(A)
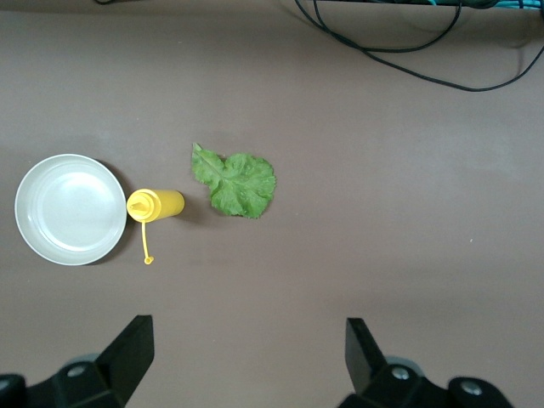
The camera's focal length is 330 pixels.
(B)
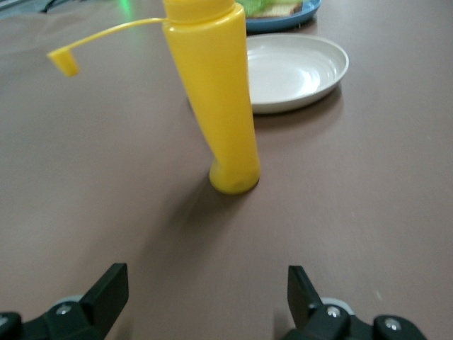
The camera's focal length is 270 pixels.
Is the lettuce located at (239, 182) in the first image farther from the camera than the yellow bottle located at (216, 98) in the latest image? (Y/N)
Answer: Y
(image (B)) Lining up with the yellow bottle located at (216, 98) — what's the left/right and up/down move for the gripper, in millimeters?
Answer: 4mm to the right, then 103mm up
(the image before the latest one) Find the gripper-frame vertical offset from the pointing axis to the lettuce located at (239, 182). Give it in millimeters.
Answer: 50mm up
